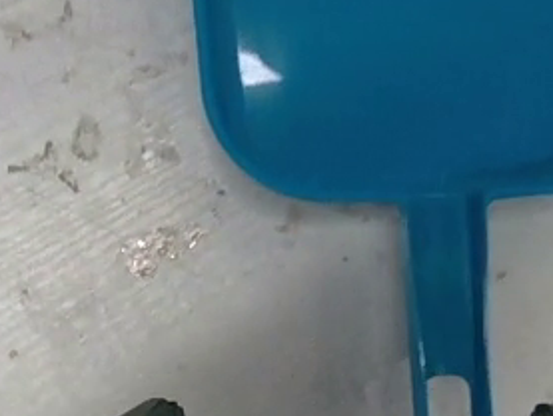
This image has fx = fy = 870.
(1) Give me the range from the camera to the spot at pixel 168,355.
(A) 70.9 centimeters (B) 40.1 centimeters (C) 125.1 centimeters (D) 22.7 centimeters
Solution: D
(2) From where this photo was taken, how far away is the spot at pixel 86,371?
(A) 7.3 centimeters (B) 22.5 centimeters (C) 12.8 centimeters
Solution: B
(3) Find the depth of the spot at pixel 68,389.
(A) 22.5 centimeters (B) 36.3 centimeters
Solution: A
(4) Estimate the distance from the camera to the spot at pixel 200,415.
(A) 22.7 centimeters (B) 47.0 centimeters (C) 97.6 centimeters (D) 202.5 centimeters
Solution: A
(5) What distance is the spot at pixel 122,77 from the camera at?
(A) 15.8 centimeters (B) 10.7 centimeters (C) 34.5 centimeters (D) 23.3 centimeters
Solution: D
(6) At what distance from the camera does the spot at pixel 386,289 appear?
(A) 50.1 centimeters (B) 23.4 centimeters
Solution: B
